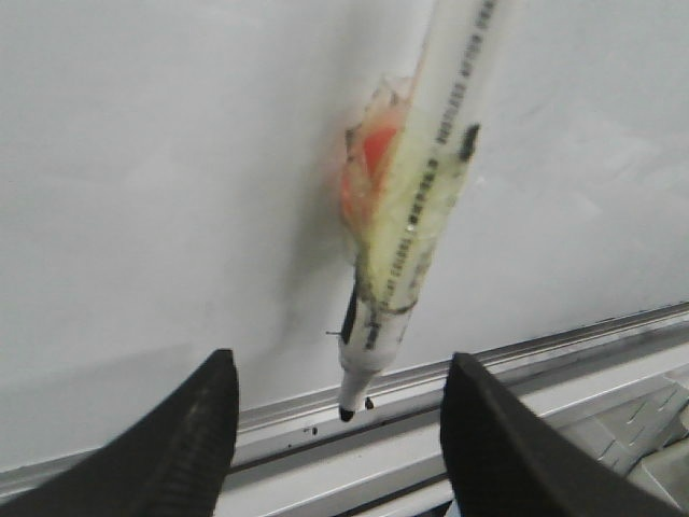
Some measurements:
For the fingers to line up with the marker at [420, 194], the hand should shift 1.4 centimetres to the right.
